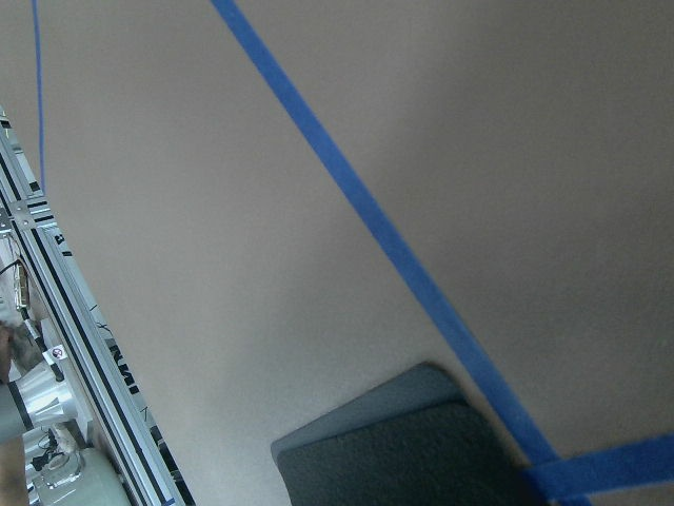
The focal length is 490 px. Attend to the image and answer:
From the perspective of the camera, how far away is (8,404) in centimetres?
105.6

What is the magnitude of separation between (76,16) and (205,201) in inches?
6.66

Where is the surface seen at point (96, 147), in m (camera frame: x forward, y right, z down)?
(0.355, -0.176, -0.076)

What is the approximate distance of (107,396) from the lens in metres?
1.018

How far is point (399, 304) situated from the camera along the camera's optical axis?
16.4cm

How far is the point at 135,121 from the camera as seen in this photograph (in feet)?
0.944

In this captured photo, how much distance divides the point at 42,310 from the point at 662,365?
121.7cm

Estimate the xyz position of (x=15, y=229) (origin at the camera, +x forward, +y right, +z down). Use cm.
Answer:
(111.8, -74.3, -5.1)

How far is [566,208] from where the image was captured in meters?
0.112

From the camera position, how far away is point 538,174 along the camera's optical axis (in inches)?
4.50

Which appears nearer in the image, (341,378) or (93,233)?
(341,378)

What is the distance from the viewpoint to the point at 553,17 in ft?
0.333

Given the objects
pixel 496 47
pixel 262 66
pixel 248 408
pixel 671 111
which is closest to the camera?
pixel 671 111

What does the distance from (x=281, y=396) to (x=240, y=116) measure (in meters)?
0.142

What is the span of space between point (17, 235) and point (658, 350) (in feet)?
4.229

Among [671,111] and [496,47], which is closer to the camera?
[671,111]

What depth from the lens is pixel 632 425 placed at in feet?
0.378

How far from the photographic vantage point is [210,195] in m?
0.245

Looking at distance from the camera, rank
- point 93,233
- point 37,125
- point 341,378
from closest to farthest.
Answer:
point 341,378
point 93,233
point 37,125

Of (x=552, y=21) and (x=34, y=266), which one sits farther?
(x=34, y=266)

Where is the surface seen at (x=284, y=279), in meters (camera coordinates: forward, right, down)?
(0.215, -0.023, 0.013)

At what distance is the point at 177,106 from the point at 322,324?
0.433 ft

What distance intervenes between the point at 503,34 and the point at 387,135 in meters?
0.045
